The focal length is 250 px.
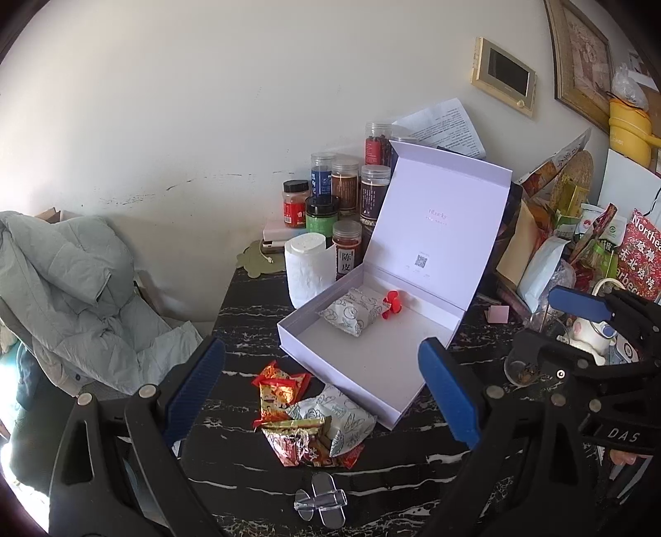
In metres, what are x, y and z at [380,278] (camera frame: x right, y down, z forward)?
(0.113, 0.027, 0.487)

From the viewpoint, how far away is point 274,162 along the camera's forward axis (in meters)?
0.577

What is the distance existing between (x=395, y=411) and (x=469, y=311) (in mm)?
304

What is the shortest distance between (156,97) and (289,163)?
0.423m

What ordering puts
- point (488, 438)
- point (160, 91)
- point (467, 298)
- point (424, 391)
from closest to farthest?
point (488, 438) → point (424, 391) → point (467, 298) → point (160, 91)

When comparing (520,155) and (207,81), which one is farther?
(520,155)

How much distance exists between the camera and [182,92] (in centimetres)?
45.4

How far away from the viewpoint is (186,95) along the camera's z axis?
459mm

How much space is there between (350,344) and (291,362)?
0.101 meters

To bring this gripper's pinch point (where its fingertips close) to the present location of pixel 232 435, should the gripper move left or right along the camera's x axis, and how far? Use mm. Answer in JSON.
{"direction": "left", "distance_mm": 123}

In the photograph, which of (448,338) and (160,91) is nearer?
(448,338)

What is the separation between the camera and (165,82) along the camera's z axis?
428 millimetres

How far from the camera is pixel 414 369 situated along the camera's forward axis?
1.171 feet

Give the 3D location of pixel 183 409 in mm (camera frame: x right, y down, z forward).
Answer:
(-48, 50, 67)

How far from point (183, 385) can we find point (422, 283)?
42.2cm

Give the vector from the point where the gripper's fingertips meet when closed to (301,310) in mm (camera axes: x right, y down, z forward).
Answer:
(-34, 40, 277)

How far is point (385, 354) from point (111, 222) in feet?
2.959

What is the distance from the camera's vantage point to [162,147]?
0.528m

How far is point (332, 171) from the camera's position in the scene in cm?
51.8

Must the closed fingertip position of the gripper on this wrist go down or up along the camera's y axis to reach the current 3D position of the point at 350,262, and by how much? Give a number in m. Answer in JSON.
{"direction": "up", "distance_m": 0.040}

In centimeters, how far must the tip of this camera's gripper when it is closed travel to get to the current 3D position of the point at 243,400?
27.8

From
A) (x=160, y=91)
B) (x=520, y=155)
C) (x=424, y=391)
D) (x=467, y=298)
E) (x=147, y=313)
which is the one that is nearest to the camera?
(x=424, y=391)

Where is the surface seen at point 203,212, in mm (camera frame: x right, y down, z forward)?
(-332, -145, 642)

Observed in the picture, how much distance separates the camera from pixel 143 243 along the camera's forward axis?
0.683 metres

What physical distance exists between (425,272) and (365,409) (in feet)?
0.829

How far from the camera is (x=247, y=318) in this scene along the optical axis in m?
0.462

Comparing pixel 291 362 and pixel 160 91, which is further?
pixel 160 91
